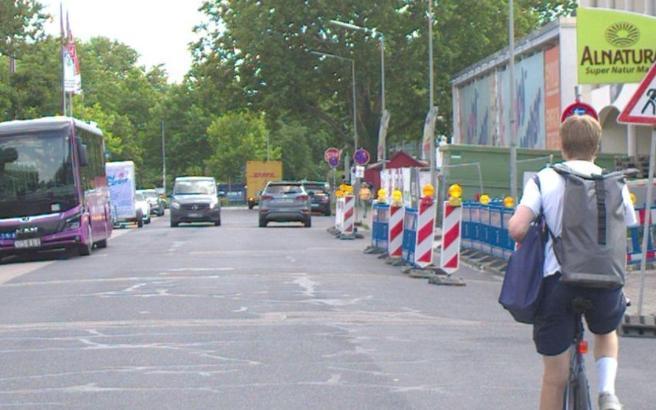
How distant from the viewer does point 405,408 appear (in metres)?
18.7

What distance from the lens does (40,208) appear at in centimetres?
6080

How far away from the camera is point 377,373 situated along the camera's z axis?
22179mm

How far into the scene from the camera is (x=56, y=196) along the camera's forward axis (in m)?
61.0

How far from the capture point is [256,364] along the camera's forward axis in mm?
23296

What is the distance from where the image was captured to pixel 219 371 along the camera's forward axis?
875 inches
